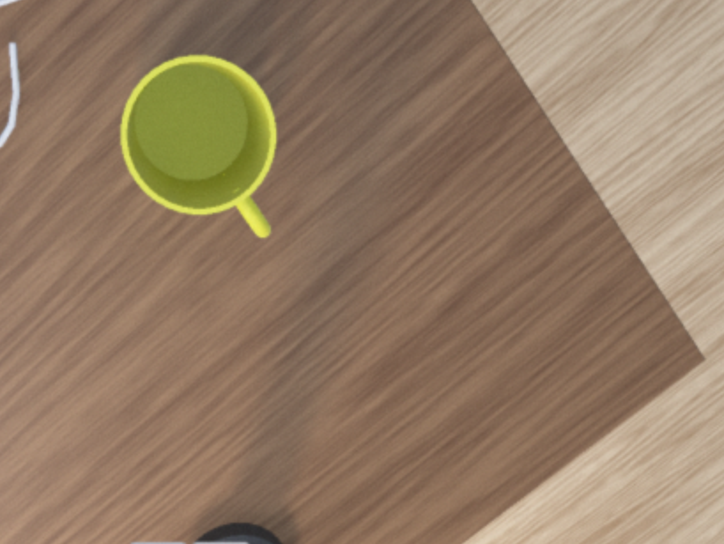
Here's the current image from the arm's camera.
**Question:** What is the distance between the camera and the point at (354, 355)?
**Answer:** ~54.7 centimetres

**Question:** Which is farther away in this picture, the point at (629, 229) or the mug near (200, 137)?
**Answer:** the point at (629, 229)

**Question:** how far away is the point at (560, 195) from the camera in this shot
**Answer:** ~55.7 centimetres

**Question:** What is the true 3D distance from the mug near (200, 137) to the point at (273, 236)?
**Answer:** ~8.9 centimetres

**Question:** Work out how far the point at (349, 0) is from the camera's viewpoint.
**Answer:** ~47.4 centimetres

**Question:** Give an estimate of the distance between the point at (629, 229) and the point at (176, 256).
**Answer:** ~117.3 centimetres

**Question:** What's the distance to the point at (176, 256) from the camera position?
**Answer:** ~48.6 centimetres

**Question:** Straight-line distance, the point at (560, 195) to the point at (289, 231)?
**Answer:** ~20.8 centimetres

